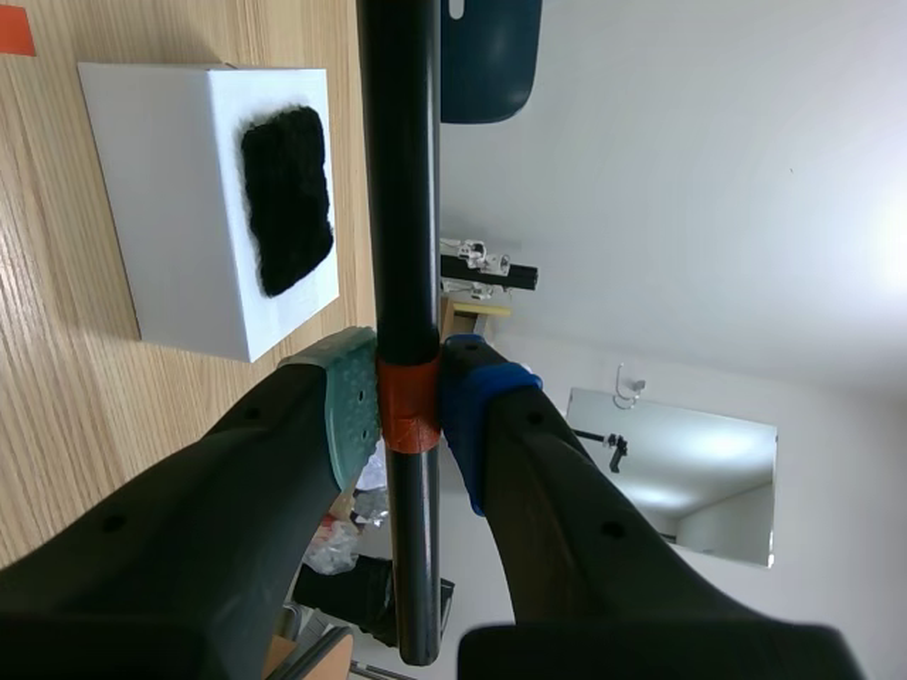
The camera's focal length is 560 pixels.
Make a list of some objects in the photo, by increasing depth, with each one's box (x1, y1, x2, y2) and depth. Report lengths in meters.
white box: [79, 64, 339, 361]; 0.270 m
dark blue plastic chair: [441, 0, 541, 125]; 0.952 m
clear plastic bag: [303, 518, 360, 575]; 2.245 m
rectangular mirror: [567, 388, 777, 567]; 2.543 m

